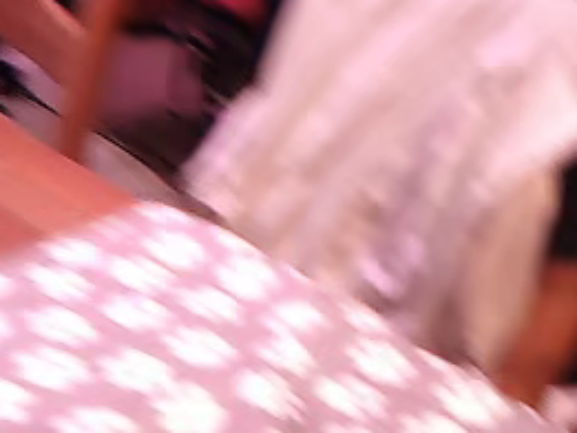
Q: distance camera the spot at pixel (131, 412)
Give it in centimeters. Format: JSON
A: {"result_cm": 43.8}
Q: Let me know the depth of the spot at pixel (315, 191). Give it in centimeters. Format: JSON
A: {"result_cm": 76.4}
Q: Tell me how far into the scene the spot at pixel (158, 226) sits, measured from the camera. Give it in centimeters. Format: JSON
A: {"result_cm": 61.8}
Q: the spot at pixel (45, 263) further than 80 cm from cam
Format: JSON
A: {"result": false}
